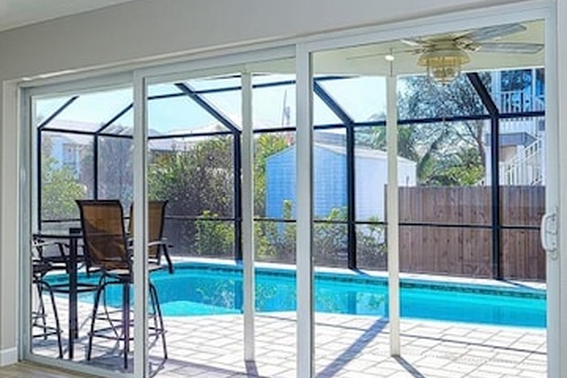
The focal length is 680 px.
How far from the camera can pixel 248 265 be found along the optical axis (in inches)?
149

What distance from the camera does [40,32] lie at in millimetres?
4445

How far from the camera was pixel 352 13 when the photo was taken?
3.24 metres

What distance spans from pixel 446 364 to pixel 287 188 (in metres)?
1.19

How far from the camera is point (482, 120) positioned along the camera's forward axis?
10.3 feet

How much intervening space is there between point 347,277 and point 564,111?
4.26 ft

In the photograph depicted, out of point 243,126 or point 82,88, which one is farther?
point 82,88

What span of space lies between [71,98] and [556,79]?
309 cm

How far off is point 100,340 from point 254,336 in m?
1.23

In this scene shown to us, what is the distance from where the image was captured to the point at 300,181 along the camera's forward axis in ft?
11.7

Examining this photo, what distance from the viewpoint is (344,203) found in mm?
3486

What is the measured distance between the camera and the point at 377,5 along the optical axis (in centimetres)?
317

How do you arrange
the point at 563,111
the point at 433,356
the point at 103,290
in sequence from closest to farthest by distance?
1. the point at 563,111
2. the point at 433,356
3. the point at 103,290

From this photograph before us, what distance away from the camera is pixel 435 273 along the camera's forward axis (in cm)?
328

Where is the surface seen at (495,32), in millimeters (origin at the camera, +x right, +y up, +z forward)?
(911, 678, 3047)

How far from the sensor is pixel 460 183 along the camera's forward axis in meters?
3.19

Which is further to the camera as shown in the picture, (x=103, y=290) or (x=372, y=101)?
(x=103, y=290)

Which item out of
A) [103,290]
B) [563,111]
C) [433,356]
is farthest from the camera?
[103,290]

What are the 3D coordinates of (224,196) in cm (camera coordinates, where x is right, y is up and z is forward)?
(-34, -4, 389)

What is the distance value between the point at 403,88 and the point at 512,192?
0.71 meters

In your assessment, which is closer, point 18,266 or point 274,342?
point 274,342

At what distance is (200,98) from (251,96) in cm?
36

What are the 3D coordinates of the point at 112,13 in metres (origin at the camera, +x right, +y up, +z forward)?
(-1.05, 1.07, 4.09)
